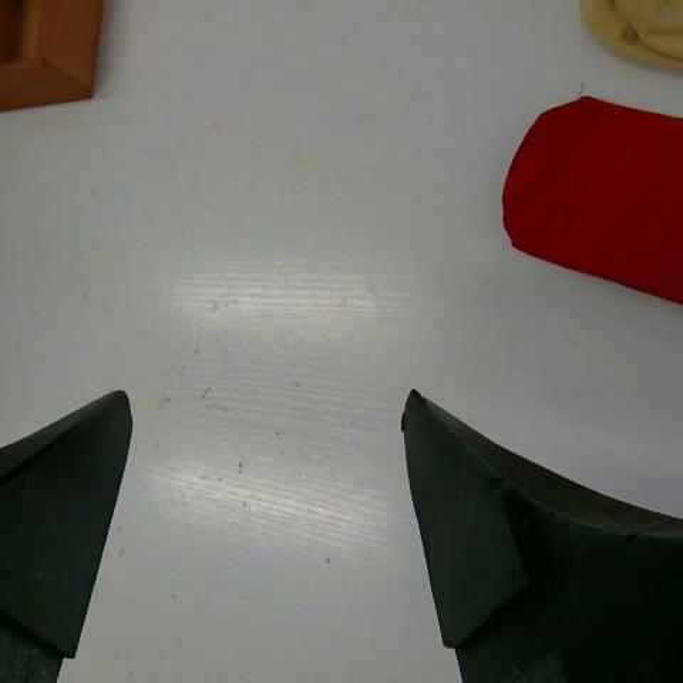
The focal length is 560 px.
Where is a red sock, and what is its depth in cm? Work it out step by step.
Location: (616, 191)
Opposite edges: (607, 278), (659, 114)
Size in pixels = sqrt((659 - 607)^2 + (278 - 114)^2) = 172 px
Physical size ≈ 8.0 cm
Distance from the camera = focal length * physical size / size in pixels = 560 * 8.0 / 172 = 26.0 cm
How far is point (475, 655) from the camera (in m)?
0.093
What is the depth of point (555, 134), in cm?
27.4
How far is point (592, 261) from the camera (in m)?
0.267
